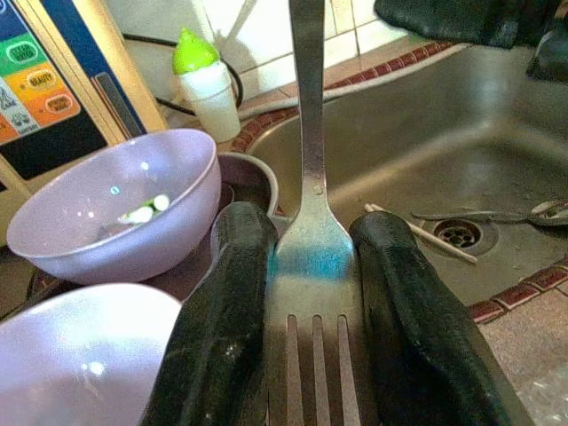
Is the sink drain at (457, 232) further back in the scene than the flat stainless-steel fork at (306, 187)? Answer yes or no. yes
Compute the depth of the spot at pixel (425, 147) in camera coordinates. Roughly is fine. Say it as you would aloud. five hundred twenty-eight millimetres
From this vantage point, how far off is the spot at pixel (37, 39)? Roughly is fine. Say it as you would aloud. two hundred forty-nine millimetres
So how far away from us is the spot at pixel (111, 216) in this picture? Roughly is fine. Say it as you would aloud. two hundred sixty-two millimetres
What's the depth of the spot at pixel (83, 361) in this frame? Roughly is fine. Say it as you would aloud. one hundred sixty-eight millimetres
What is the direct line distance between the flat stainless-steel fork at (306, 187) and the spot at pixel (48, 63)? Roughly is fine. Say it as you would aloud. two hundred sixty millimetres
